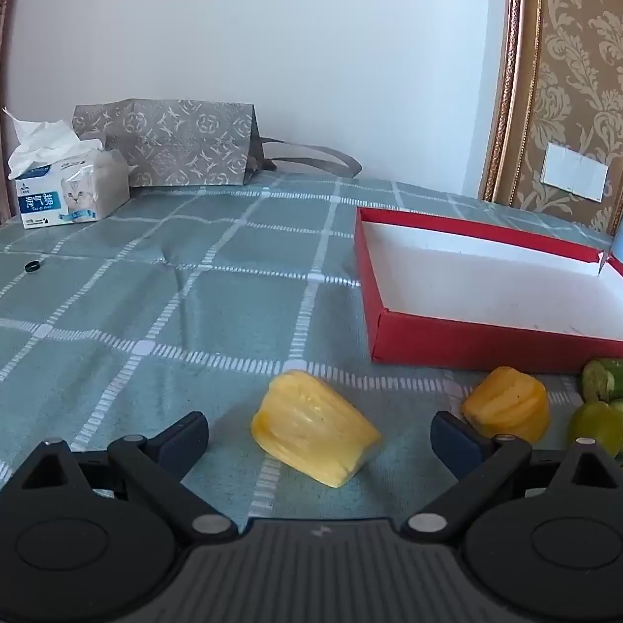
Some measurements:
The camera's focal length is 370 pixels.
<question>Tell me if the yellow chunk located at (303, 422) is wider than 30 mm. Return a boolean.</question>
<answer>True</answer>
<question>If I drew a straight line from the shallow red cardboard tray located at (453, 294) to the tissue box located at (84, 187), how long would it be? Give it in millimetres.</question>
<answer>About 401 mm, straight-line.</answer>
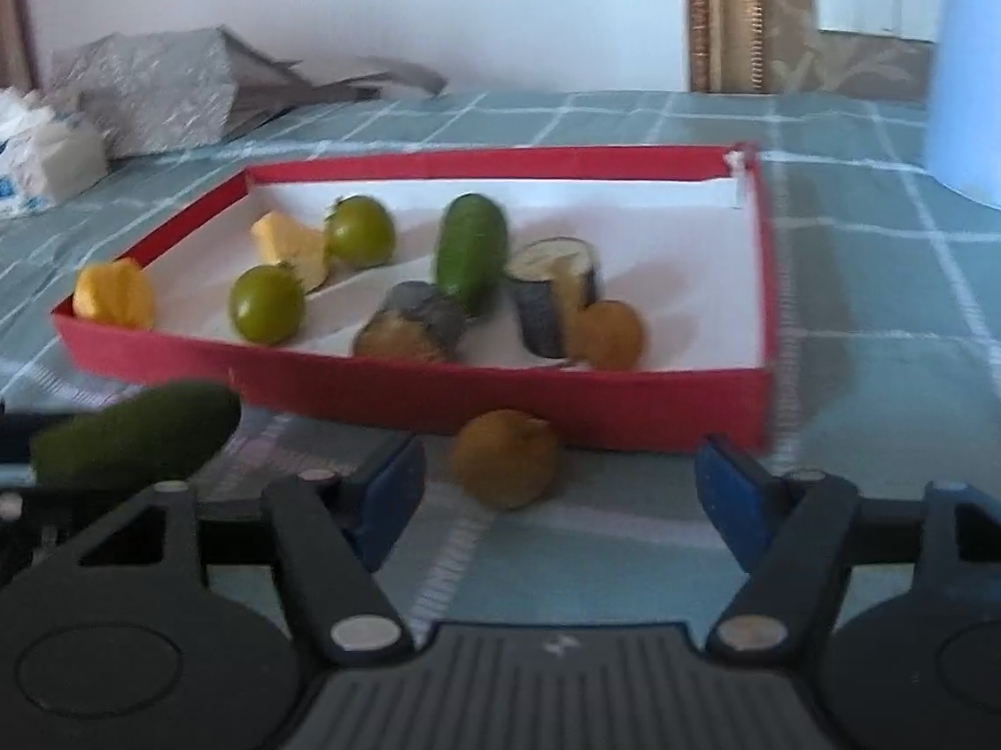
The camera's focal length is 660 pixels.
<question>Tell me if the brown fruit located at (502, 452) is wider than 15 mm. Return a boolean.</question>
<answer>True</answer>
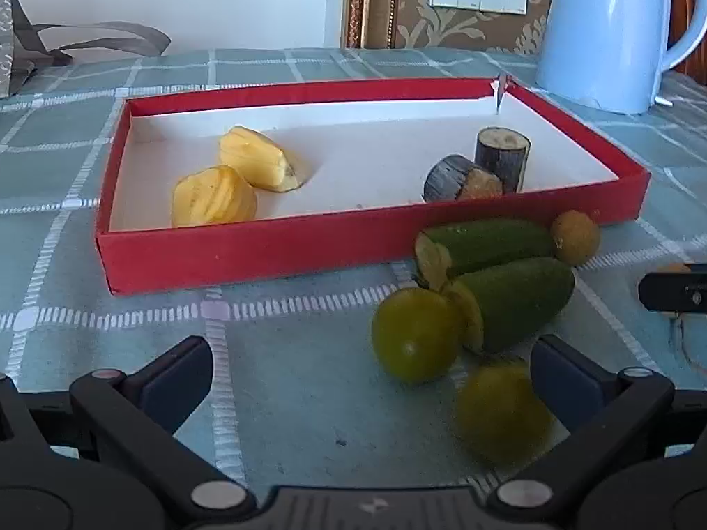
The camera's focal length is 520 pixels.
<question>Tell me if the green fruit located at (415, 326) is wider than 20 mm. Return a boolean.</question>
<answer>True</answer>
